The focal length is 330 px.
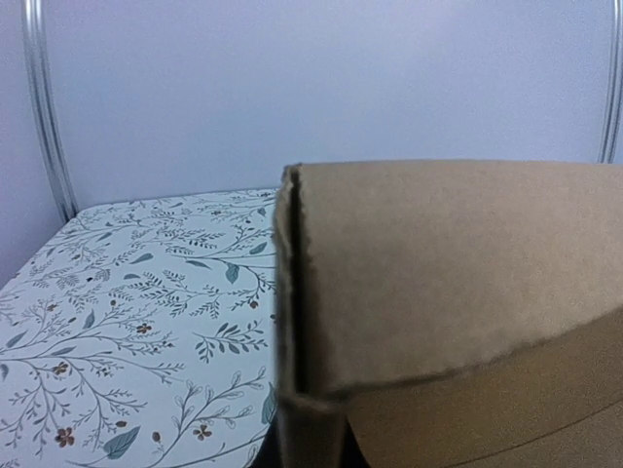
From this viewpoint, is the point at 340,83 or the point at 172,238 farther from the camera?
the point at 340,83

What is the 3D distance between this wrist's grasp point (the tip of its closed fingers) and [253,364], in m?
0.162

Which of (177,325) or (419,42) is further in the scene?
(419,42)

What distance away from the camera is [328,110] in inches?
20.62

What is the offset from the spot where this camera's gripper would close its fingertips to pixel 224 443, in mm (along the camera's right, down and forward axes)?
(-54, 84, 86)

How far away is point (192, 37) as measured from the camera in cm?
45.1

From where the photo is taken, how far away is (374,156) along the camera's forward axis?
56.4 cm

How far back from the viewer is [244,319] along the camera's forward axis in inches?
11.23

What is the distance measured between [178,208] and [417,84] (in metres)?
0.451

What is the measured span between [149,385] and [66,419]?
0.077m

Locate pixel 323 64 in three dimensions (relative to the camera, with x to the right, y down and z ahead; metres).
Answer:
(0.024, -0.263, 0.489)

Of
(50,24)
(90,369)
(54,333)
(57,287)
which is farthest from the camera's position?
(50,24)

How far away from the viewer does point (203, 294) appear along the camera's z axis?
0.318m

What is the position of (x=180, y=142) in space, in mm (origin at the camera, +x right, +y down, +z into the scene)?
(-220, -148, 530)

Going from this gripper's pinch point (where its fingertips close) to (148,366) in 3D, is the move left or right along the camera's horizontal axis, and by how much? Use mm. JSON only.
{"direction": "left", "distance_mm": 131}

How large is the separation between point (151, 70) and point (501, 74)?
24.48 inches

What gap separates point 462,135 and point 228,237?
0.450 metres

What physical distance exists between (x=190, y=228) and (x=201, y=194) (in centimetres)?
13.4

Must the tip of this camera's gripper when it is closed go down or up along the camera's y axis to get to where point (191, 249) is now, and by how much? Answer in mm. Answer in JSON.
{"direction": "up", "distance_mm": 28}

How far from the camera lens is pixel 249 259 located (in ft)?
1.230

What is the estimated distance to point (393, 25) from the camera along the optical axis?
1.518 feet

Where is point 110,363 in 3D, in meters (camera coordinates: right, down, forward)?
(-0.169, 0.114, 0.233)

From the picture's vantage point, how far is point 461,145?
22.13 inches

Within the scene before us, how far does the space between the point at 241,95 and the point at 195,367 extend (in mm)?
421

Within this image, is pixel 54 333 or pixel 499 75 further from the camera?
pixel 499 75

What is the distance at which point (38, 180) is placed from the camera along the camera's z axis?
18.24 inches

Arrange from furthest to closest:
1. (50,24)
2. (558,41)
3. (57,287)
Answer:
(558,41), (50,24), (57,287)
